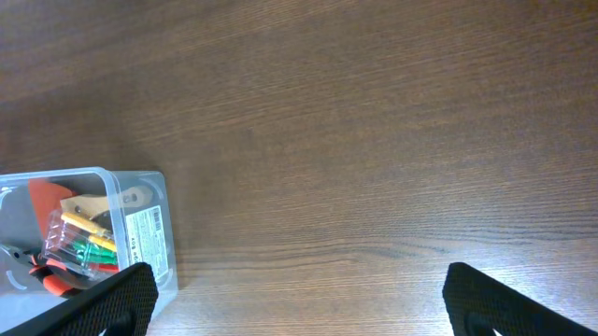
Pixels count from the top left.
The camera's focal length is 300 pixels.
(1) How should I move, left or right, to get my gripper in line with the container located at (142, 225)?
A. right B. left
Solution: B. left
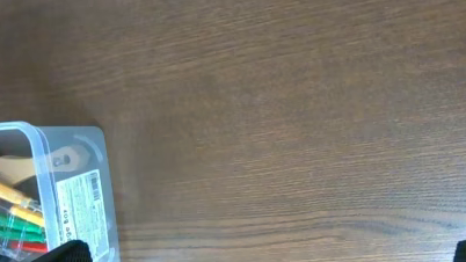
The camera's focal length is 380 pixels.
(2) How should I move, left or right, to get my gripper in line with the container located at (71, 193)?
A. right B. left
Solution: B. left
